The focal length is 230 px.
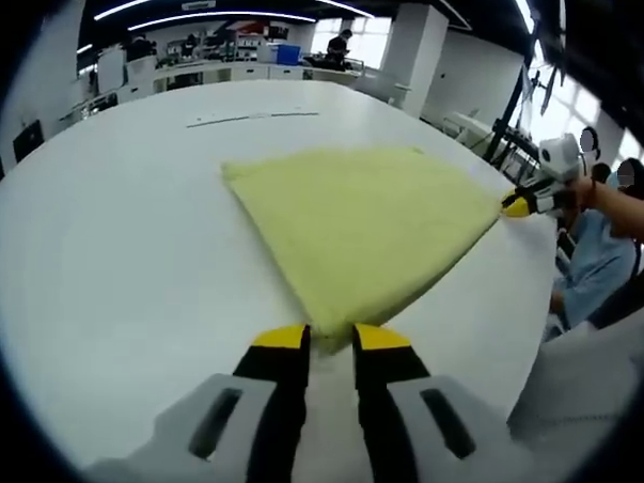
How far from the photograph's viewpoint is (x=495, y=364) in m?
0.120

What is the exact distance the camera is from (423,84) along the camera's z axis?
10.569 ft

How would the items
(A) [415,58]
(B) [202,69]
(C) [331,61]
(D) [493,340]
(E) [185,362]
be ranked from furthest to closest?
(A) [415,58]
(C) [331,61]
(B) [202,69]
(D) [493,340]
(E) [185,362]

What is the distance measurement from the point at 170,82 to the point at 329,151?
175.93 inches

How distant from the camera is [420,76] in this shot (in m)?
3.049

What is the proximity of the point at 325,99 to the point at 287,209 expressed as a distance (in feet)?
1.844

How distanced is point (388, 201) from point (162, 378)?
0.247 m

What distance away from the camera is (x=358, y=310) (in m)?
0.137

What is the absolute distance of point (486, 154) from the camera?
694mm

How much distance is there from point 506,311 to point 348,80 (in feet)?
9.908

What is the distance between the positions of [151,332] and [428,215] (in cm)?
27.1

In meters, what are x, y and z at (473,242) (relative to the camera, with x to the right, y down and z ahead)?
(0.175, 0.002, 0.219)

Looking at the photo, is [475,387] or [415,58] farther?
[415,58]

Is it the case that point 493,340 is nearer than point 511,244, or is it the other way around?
point 493,340

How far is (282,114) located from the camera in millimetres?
411

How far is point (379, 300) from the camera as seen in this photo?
0.144 meters

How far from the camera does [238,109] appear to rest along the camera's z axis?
0.412m

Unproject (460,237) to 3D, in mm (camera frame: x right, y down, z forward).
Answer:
(152, -3, 215)

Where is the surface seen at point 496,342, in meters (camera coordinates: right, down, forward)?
(0.146, 0.088, 0.135)

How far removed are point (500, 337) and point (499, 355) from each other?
1.9 centimetres

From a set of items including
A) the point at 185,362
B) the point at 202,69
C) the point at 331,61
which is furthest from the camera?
the point at 331,61

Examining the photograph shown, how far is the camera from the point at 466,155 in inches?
19.39

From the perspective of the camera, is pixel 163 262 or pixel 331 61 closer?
pixel 163 262
